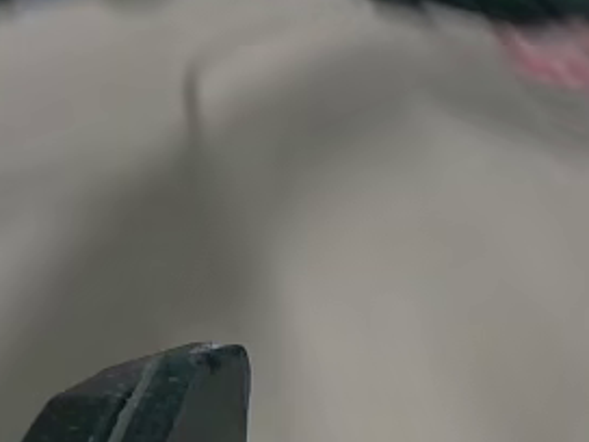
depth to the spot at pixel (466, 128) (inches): 14
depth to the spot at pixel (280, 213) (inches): 13
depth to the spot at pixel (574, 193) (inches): 13
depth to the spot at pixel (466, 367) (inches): 10
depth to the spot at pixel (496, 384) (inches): 10
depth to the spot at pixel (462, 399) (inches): 10
